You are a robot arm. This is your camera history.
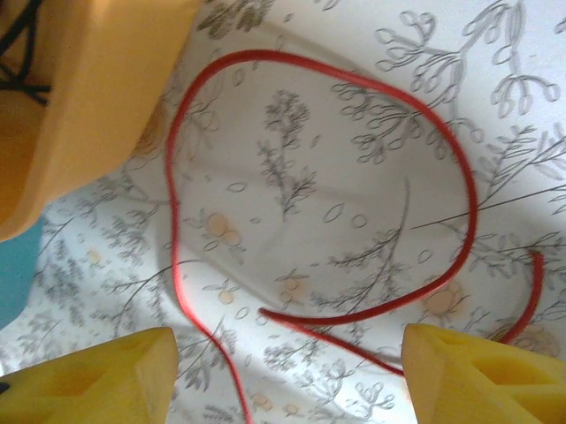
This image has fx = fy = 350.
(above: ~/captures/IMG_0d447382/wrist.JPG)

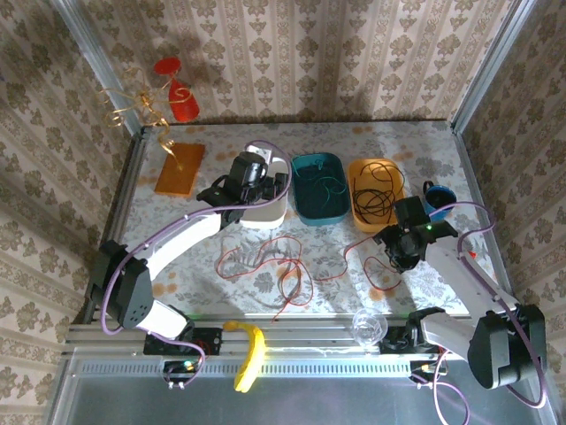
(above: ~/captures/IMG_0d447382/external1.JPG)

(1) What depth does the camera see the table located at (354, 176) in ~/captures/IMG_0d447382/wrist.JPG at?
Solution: Depth: 139 mm.
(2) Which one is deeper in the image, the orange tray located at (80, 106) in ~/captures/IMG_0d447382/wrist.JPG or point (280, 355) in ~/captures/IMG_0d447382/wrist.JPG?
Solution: It's point (280, 355) in ~/captures/IMG_0d447382/wrist.JPG.
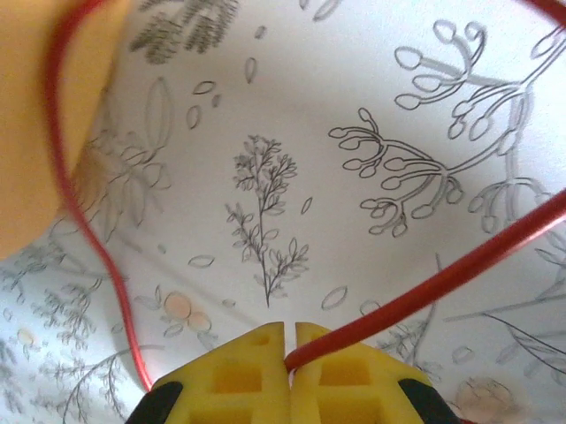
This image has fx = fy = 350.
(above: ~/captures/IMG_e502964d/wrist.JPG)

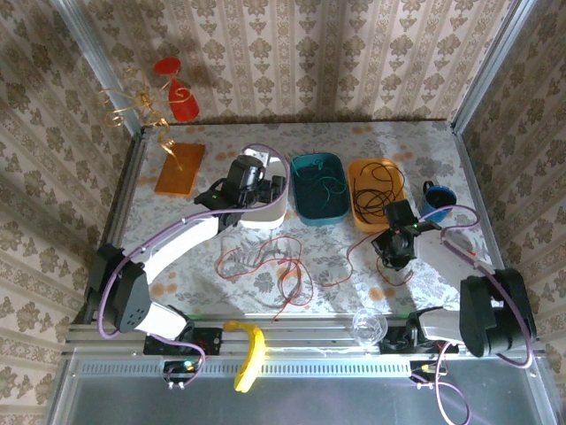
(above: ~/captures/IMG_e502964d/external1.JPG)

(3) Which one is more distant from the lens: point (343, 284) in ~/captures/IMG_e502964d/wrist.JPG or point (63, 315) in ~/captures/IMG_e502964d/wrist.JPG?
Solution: It would be point (63, 315) in ~/captures/IMG_e502964d/wrist.JPG.
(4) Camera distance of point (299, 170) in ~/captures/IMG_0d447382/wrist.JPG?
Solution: Its depth is about 145 mm.
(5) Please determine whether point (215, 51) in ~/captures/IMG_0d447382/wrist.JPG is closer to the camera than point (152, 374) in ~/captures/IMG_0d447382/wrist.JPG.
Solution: No
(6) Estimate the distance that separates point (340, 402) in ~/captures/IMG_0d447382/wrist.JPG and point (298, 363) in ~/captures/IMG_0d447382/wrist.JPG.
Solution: Around 32 mm, point to point.
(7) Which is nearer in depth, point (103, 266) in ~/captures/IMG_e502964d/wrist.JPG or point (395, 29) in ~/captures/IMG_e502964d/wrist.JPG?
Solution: Point (395, 29) in ~/captures/IMG_e502964d/wrist.JPG, I think.
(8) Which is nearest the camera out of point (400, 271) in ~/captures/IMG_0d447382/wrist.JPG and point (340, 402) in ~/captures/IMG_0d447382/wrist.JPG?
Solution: I'd say point (400, 271) in ~/captures/IMG_0d447382/wrist.JPG.
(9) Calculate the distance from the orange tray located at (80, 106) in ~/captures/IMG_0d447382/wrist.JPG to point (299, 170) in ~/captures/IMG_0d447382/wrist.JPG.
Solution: It comes to 82 mm.
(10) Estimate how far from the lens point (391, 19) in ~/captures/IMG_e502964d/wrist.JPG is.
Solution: About 75 mm from the camera.
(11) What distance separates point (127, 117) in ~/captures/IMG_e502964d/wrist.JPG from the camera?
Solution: It's 102 mm away.
